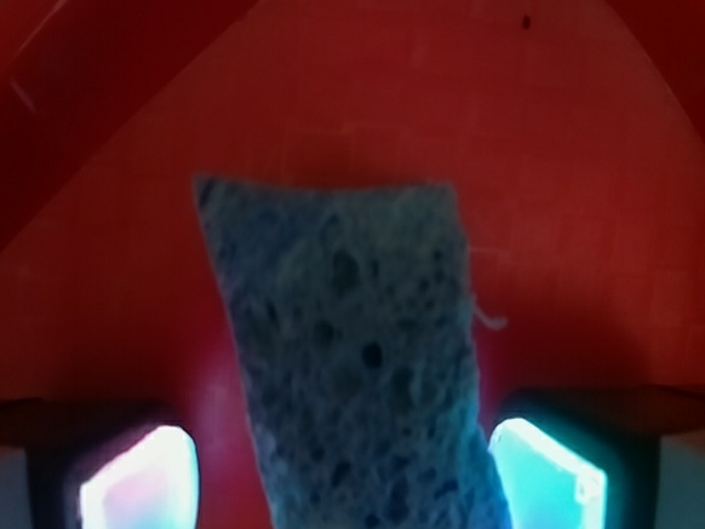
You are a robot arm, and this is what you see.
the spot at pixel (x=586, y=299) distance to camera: 8.6 centimetres
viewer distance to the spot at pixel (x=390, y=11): 8.3 centimetres
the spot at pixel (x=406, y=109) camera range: 8.2 centimetres
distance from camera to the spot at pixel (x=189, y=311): 7.8 centimetres
